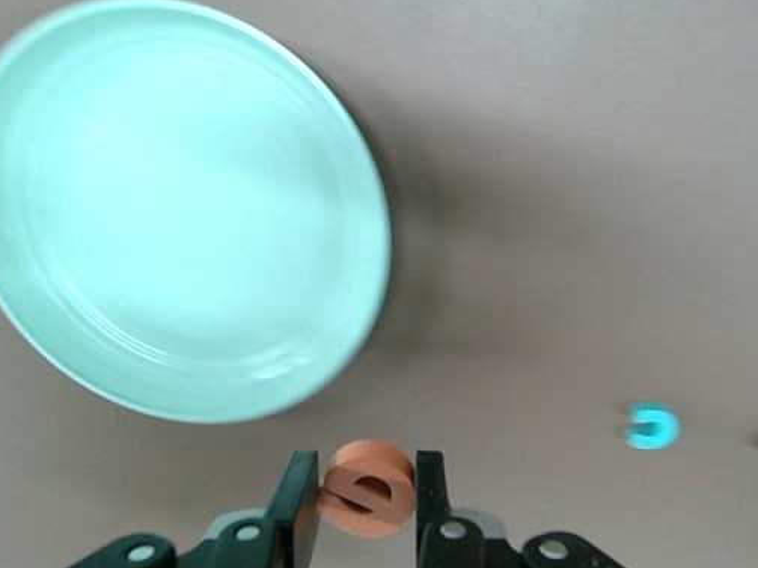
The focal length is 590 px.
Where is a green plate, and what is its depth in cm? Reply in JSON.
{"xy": [174, 201], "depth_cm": 27.8}
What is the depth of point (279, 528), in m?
0.12
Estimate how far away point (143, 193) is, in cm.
27.8
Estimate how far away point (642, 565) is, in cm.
33.7
